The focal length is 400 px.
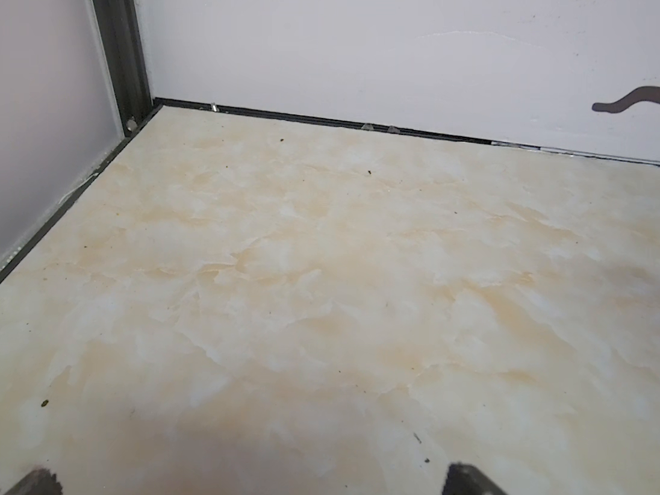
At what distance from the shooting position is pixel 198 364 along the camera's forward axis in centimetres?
20.9

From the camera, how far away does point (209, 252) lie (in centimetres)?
27.0

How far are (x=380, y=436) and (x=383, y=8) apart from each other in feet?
1.141

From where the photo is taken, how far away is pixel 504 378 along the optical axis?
23.4cm

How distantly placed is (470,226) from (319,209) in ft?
0.362

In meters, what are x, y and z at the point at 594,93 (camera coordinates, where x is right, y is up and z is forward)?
(0.230, 0.128, 0.426)

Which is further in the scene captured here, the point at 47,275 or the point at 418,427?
the point at 47,275

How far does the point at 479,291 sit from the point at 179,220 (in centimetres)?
21.0

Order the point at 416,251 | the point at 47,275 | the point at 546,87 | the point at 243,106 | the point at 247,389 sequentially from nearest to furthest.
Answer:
the point at 247,389 → the point at 47,275 → the point at 416,251 → the point at 546,87 → the point at 243,106

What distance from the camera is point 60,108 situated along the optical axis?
333 millimetres

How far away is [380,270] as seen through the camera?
28.1 cm

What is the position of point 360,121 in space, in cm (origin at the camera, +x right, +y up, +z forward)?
(2.8, 12.4, 45.1)

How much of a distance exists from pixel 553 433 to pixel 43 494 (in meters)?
0.219

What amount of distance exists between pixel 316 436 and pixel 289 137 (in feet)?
0.901

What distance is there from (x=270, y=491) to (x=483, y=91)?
0.387m

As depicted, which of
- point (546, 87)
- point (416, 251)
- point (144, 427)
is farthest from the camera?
point (546, 87)

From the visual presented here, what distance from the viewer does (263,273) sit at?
0.865ft

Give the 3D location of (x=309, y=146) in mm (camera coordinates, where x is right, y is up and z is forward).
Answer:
(-22, 89, 388)

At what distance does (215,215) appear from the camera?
299mm

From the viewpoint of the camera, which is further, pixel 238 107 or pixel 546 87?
pixel 238 107

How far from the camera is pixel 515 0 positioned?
0.388 metres

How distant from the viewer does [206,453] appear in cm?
17.7

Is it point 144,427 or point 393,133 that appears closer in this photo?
point 144,427
